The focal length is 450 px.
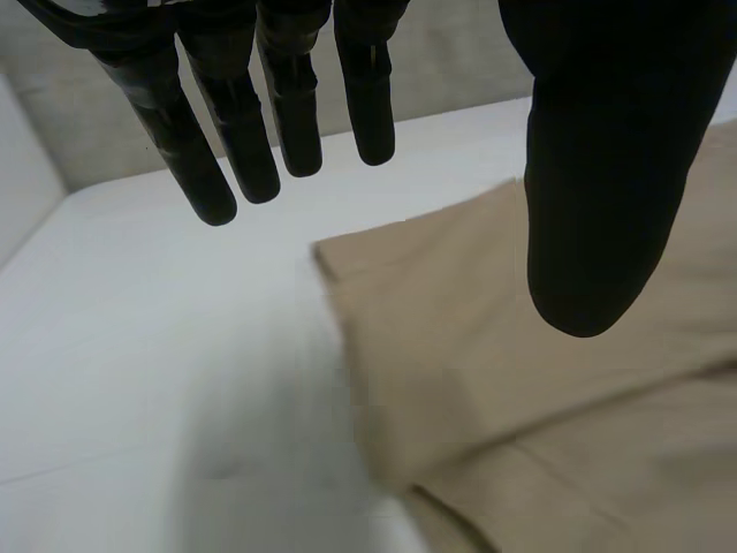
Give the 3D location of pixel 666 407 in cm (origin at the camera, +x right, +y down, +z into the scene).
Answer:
(14.3, 6.1, 21.6)

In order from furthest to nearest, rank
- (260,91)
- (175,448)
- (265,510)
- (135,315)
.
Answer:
(260,91) → (135,315) → (175,448) → (265,510)

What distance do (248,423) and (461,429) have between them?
115 millimetres

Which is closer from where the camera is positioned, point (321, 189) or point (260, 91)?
point (321, 189)

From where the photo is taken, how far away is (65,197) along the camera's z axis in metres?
0.649

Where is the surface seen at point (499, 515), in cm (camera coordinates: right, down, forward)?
(5.4, 9.8, 18.6)

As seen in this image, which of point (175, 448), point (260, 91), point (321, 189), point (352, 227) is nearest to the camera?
point (175, 448)

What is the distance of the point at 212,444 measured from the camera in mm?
240

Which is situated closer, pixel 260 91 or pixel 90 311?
pixel 90 311

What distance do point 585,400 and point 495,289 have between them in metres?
0.104

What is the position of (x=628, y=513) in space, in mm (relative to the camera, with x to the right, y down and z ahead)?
(104, 94, 180)

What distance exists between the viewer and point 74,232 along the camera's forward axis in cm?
52.9

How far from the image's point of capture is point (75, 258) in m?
0.466

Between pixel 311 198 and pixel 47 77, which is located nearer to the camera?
pixel 311 198

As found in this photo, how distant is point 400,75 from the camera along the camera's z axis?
696mm

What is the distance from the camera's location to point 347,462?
0.218 metres

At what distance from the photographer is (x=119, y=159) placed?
2.211 feet

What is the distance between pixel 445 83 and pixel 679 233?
1.619ft

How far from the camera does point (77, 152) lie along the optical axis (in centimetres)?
65.7

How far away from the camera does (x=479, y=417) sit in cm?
22.8

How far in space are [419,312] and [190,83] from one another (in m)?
0.535

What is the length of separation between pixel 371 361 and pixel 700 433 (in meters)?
0.166

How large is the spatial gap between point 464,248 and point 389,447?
19.1cm
